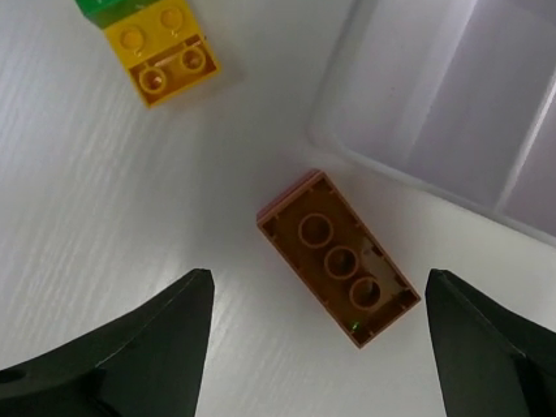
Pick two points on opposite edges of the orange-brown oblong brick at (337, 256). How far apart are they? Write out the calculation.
Physical size ≈ 3.1 cm
Edges: (306, 283), (368, 232)
Size in pixels = sqrt((368 - 306)^2 + (283 - 232)^2) = 80 px
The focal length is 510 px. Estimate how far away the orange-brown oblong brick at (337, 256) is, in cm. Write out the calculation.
Distance from the camera = focal length * physical size / size in pixels = 510 * 3.1 / 80 = 19.8 cm
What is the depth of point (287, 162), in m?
0.216
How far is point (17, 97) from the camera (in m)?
0.198
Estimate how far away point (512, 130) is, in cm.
14.6
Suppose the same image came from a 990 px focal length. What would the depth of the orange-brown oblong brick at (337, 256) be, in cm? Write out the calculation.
Distance from the camera = focal length * physical size / size in pixels = 990 * 3.1 / 80 = 38.4 cm
